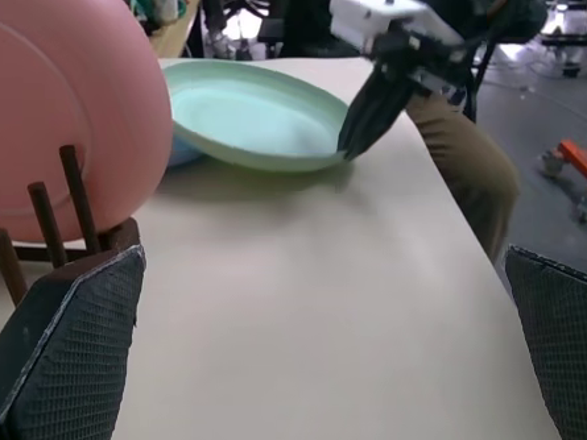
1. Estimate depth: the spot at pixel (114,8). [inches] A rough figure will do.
10 inches.
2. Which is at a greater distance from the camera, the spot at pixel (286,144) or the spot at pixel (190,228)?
I think the spot at pixel (286,144).
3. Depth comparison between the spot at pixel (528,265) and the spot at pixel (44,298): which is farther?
My answer is the spot at pixel (528,265).
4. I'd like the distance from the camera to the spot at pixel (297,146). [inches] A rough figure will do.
18 inches.
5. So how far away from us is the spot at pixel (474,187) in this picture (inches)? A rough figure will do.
The camera is 35 inches from the spot at pixel (474,187).
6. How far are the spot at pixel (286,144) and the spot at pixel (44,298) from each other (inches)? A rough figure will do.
Around 16 inches.
